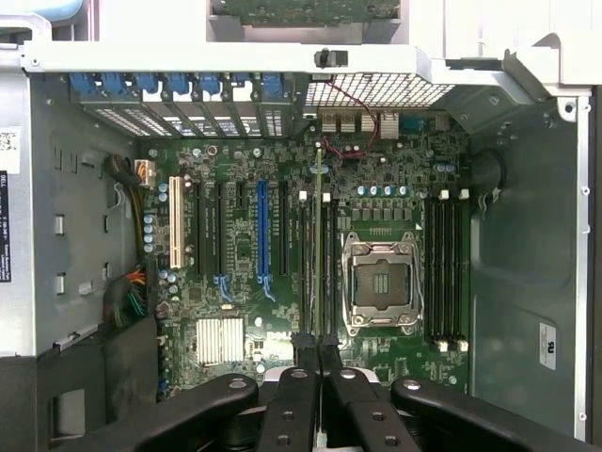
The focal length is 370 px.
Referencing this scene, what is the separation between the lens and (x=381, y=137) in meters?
0.336

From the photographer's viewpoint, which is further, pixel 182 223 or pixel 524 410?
pixel 182 223

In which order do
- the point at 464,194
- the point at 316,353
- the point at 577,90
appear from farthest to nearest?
the point at 464,194
the point at 577,90
the point at 316,353

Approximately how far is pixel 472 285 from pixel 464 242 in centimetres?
4.4

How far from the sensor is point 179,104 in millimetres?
259

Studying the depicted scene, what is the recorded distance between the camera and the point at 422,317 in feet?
1.207

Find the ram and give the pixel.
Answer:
(319, 244)

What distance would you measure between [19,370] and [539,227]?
1.143ft

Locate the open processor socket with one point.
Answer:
(381,282)

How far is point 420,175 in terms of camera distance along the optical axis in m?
0.368

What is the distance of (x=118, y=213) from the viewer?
12.67 inches

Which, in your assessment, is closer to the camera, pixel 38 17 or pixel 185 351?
pixel 38 17

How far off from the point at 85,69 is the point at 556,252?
31.3 centimetres

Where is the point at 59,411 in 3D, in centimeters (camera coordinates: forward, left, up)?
(23.0, 15.1, -11.4)

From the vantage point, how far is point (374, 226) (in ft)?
1.201

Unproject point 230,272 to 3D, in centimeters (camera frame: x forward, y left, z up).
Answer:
(36.1, 6.7, -4.1)

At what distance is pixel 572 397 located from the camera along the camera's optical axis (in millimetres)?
228

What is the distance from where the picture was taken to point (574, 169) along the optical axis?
0.736 feet

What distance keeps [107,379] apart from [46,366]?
0.042 metres
